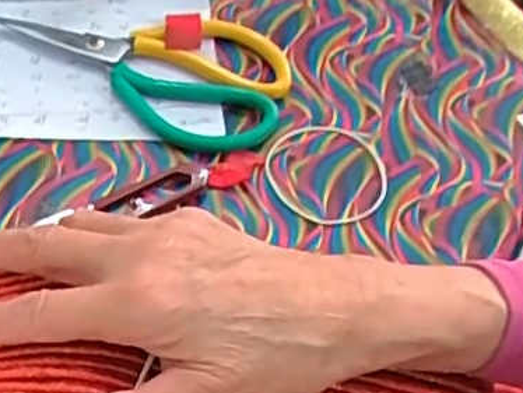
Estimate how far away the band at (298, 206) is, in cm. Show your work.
Edges: (262, 176), (388, 176)
Real size ≈ 7.3 cm
Apparent size = 388 − 262 = 126 px
Focal length ≈ 780 px
Depth = focal length × real size ÷ apparent size = 780 × 7.3 ÷ 126 = 45.2 cm
